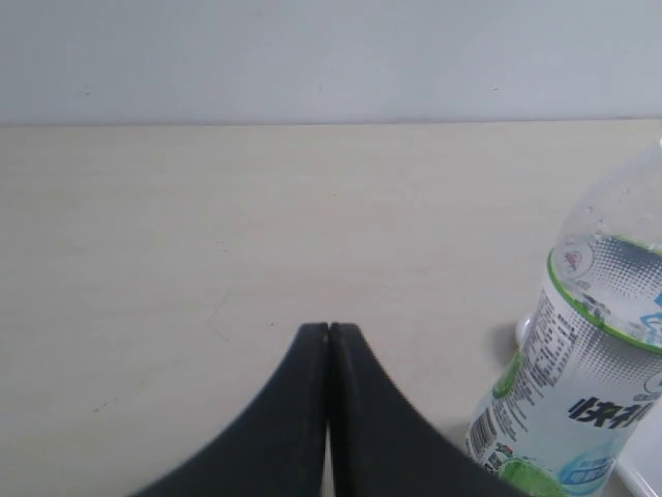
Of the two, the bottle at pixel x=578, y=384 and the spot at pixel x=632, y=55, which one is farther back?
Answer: The spot at pixel x=632, y=55
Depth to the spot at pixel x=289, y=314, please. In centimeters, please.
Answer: Around 36.4cm
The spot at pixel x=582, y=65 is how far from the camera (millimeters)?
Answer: Around 692mm
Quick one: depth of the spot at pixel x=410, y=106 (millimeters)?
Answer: Around 660mm
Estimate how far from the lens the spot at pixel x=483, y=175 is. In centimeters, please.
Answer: Around 57.9cm
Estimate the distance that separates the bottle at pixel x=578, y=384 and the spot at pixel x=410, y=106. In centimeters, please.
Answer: Around 50.4cm
